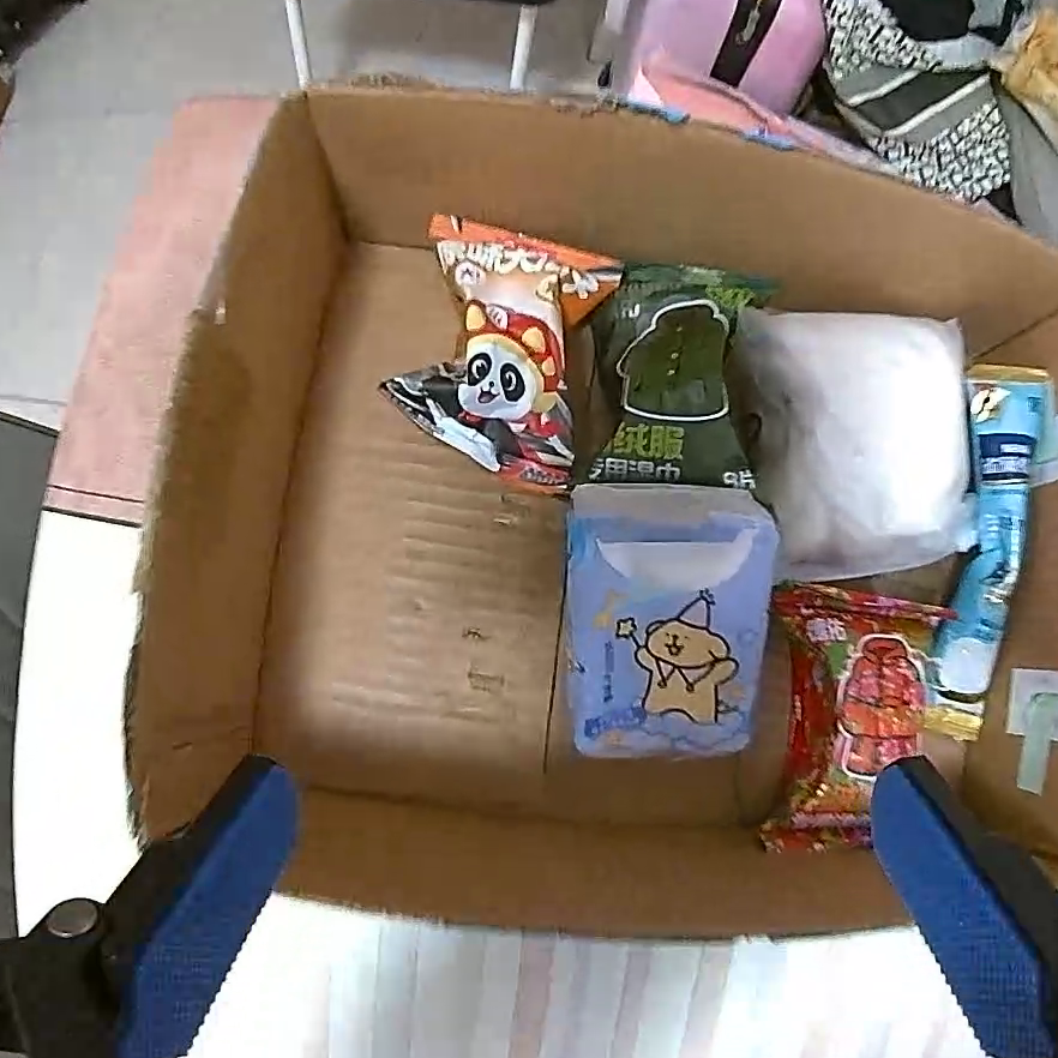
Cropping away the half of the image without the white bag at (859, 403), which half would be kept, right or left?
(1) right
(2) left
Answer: (1)
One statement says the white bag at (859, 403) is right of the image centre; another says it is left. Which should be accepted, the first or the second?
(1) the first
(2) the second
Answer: (1)
